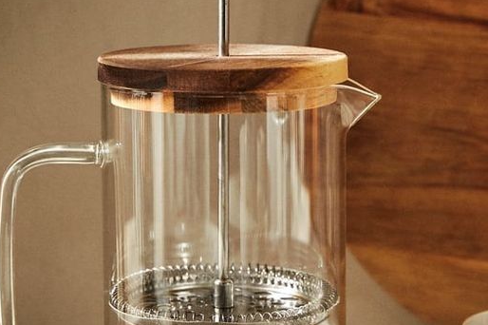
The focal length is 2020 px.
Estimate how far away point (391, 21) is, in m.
0.974
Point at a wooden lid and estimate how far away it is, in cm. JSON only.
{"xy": [223, 68], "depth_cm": 77.6}
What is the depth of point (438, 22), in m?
0.974
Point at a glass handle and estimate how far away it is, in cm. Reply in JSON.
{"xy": [9, 266], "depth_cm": 86.1}
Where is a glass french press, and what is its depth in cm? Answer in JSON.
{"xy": [217, 251], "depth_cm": 86.1}
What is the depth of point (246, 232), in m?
0.860
